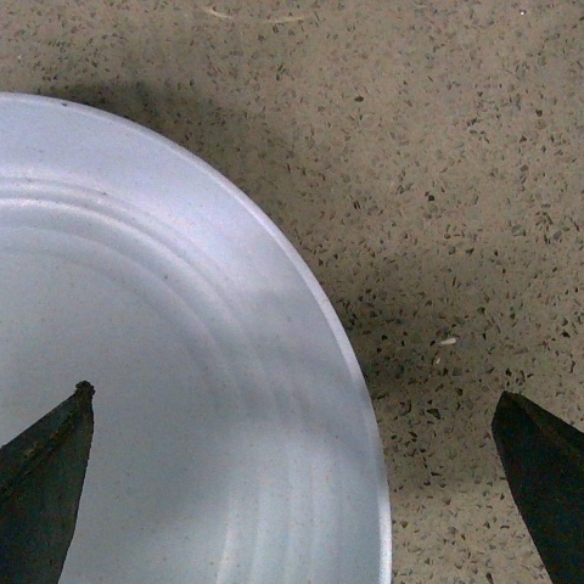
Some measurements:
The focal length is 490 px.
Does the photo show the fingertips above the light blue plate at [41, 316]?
No
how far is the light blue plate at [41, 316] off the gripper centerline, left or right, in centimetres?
Left 6.8 centimetres
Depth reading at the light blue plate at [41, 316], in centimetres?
Roughly 14.1 centimetres
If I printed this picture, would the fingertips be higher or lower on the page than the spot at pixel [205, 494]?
Higher
